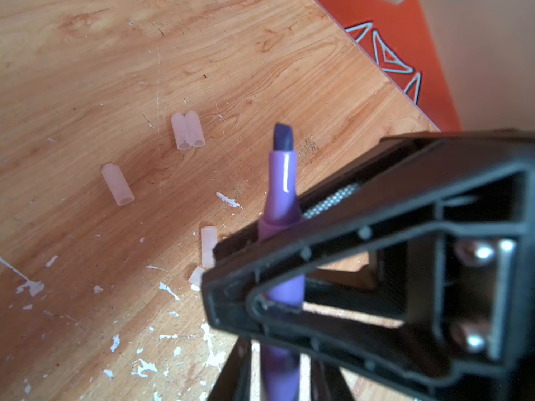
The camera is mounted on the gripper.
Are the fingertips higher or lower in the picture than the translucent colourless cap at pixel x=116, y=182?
Lower
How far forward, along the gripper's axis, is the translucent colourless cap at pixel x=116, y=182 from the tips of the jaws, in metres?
0.164 m
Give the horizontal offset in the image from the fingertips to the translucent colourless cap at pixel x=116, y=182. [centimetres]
Left 15.6 cm
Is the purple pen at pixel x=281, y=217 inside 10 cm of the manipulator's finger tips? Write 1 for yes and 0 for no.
1
